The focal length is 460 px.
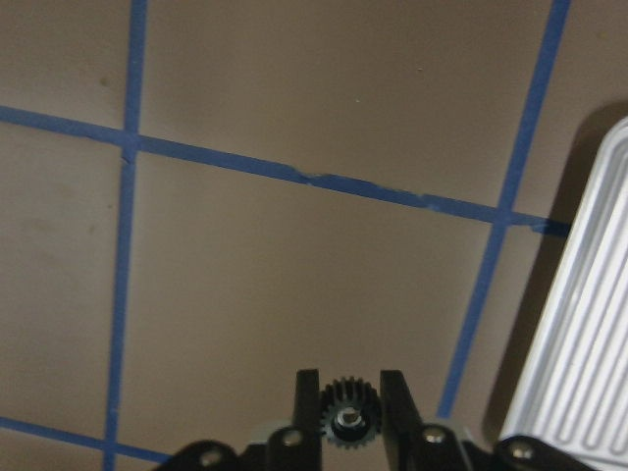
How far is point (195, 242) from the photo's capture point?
12.14 inches

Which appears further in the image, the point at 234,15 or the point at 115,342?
the point at 115,342

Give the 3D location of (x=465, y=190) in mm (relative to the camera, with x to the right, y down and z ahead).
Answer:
(94, -28, 286)

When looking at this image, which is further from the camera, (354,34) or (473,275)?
(473,275)

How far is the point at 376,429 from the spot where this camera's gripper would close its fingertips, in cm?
1.3

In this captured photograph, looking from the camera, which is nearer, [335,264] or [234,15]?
[234,15]

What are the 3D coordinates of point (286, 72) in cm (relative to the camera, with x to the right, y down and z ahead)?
(-1.8, -9.8, 27.5)

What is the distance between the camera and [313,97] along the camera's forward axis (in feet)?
0.911

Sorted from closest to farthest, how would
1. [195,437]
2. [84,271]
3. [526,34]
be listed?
[526,34] → [84,271] → [195,437]

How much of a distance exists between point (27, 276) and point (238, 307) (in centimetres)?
15.4

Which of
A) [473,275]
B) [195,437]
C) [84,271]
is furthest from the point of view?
[195,437]

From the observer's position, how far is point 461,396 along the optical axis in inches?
12.79

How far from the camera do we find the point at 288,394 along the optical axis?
335 millimetres

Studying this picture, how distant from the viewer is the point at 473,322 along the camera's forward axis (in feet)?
1.013

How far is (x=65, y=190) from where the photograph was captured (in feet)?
1.002

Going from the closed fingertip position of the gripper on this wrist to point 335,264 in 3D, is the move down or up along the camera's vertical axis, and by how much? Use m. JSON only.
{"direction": "up", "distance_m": 0.038}

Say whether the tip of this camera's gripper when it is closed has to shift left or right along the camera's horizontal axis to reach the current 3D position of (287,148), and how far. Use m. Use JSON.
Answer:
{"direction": "left", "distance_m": 0.029}

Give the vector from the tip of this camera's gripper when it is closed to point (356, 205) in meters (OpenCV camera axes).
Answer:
(0.014, -0.077, 0.133)

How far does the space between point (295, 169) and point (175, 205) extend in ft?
0.277

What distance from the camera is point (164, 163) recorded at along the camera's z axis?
29.5cm

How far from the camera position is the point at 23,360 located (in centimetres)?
34.5

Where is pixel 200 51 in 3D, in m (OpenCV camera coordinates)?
(-0.070, -0.111, 0.275)

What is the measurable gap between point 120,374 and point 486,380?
267 millimetres

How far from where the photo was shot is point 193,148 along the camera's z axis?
0.956 ft

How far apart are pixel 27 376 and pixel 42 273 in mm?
89

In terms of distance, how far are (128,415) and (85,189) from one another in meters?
0.176

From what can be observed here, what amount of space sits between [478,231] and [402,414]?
0.191 meters
